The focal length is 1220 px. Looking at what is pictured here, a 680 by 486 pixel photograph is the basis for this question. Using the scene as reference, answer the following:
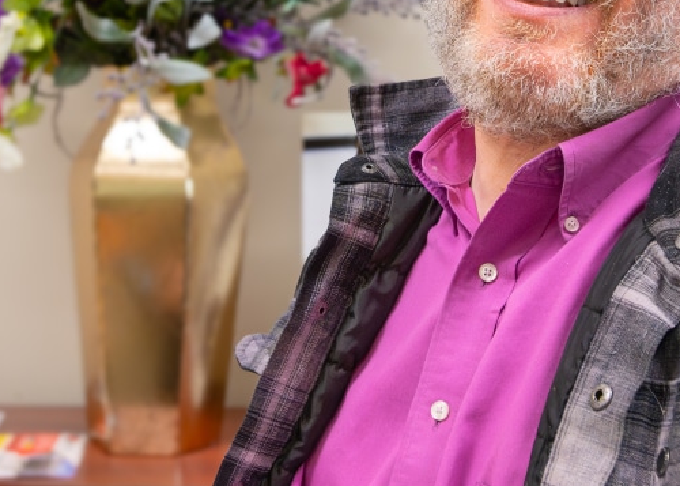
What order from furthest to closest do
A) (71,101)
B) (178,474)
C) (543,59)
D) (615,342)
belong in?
(71,101), (178,474), (543,59), (615,342)

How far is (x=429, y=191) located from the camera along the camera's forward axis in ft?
3.99

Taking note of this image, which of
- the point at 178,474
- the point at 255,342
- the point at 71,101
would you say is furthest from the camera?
the point at 71,101

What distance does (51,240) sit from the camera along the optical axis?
2073 mm

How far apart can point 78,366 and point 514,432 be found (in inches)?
49.9

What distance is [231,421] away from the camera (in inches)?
75.6

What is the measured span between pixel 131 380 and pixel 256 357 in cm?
51

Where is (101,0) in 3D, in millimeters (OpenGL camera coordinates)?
(-317, 324, -1650)

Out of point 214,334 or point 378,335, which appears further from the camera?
point 214,334

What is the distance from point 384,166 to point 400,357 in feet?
0.67

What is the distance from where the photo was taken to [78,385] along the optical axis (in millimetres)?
2099

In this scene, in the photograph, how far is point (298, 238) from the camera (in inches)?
78.8

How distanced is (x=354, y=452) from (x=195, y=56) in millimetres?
737

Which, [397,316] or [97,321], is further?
[97,321]

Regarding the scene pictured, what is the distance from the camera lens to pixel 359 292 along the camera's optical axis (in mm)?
1204

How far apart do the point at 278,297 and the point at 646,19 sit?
3.49ft

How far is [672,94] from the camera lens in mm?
1092

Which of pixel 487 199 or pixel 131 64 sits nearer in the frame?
pixel 487 199

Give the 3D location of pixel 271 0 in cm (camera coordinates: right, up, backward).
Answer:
(-10, 34, -171)

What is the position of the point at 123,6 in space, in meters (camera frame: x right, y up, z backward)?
(-0.29, 0.32, -1.64)

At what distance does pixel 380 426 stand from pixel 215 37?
2.22 feet

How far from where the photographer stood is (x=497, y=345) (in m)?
1.01

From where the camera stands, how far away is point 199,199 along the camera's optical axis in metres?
1.68
